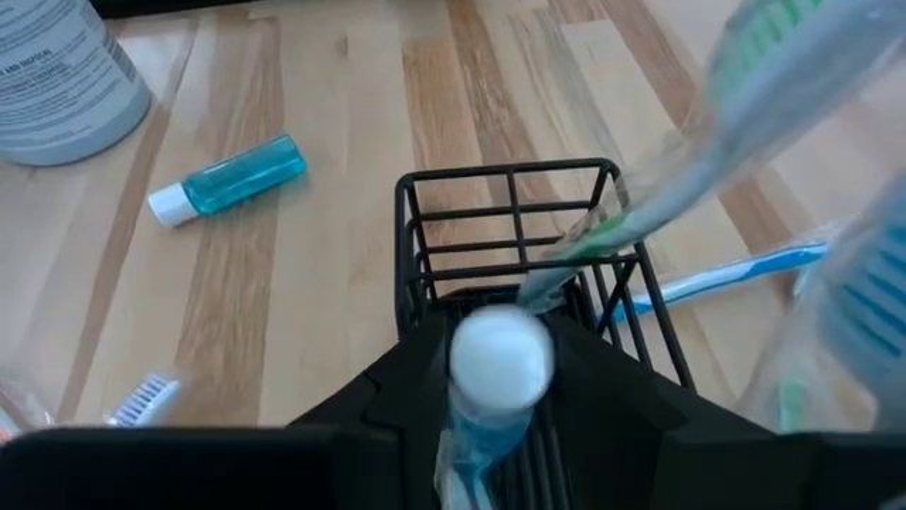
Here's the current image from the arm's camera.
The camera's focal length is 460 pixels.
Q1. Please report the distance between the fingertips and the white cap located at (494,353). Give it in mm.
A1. 16 mm

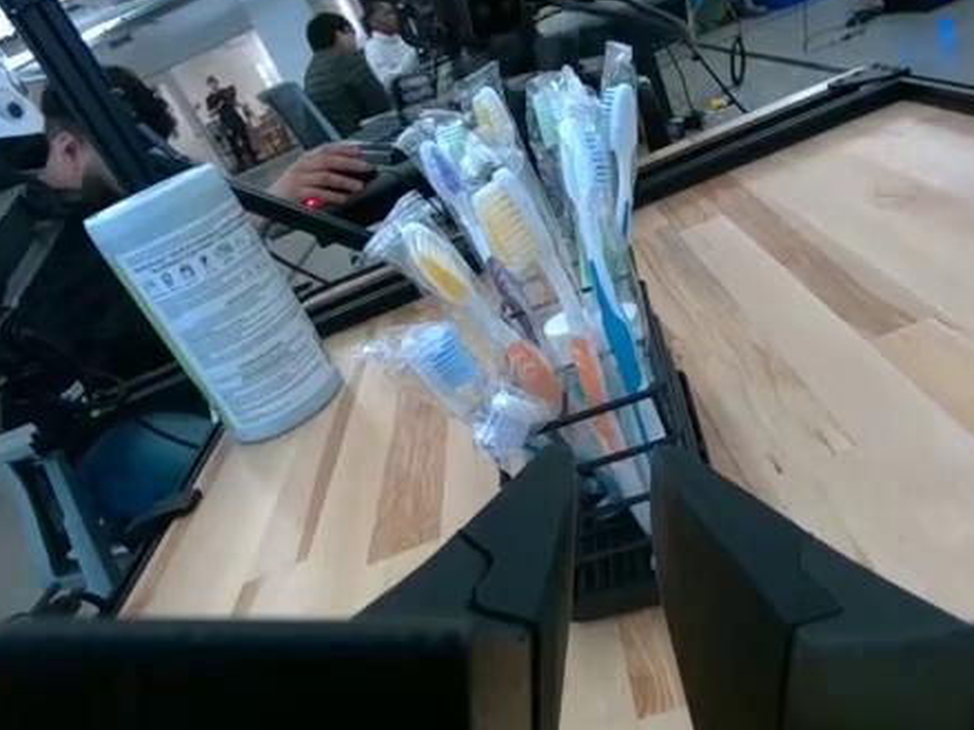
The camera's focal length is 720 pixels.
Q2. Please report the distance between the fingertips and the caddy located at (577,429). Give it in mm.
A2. 142 mm

